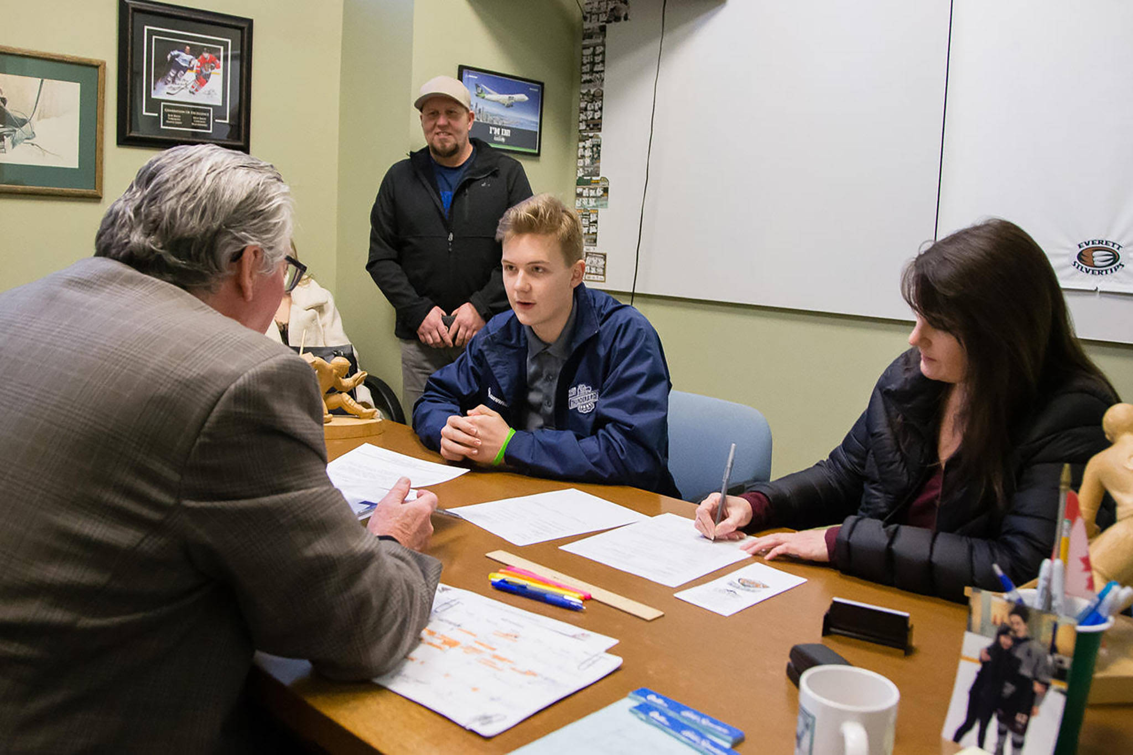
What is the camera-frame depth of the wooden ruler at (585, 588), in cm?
124.4
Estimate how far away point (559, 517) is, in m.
1.605
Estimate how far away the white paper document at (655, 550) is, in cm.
144.8
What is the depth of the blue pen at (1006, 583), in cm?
80.3
